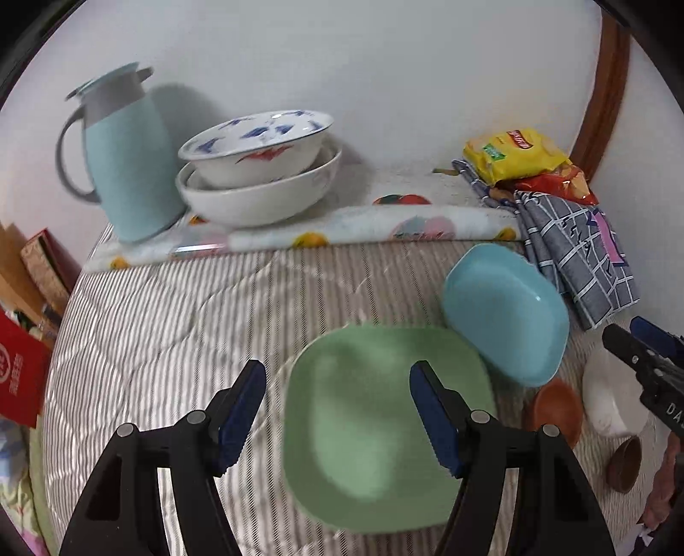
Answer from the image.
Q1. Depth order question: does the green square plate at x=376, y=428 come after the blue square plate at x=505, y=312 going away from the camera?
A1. Nope

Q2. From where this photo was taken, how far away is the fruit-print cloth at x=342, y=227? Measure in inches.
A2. About 10.3 in.

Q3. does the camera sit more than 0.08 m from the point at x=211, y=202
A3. Yep

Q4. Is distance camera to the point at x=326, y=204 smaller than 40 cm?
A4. Yep

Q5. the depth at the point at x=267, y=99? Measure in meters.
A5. Somewhere near 0.287 m.

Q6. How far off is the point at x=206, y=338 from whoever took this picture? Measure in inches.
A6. That's 8.4 in.

